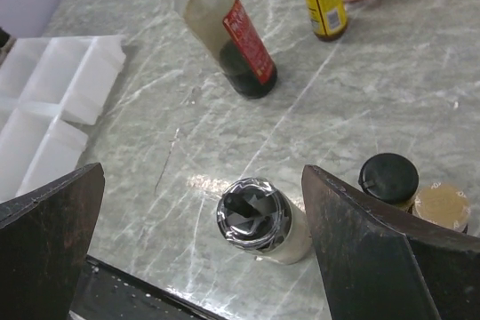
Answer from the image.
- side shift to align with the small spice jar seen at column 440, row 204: Right 139 mm
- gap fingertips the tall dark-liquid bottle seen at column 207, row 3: 240 mm
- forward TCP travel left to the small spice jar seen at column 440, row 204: 17 mm
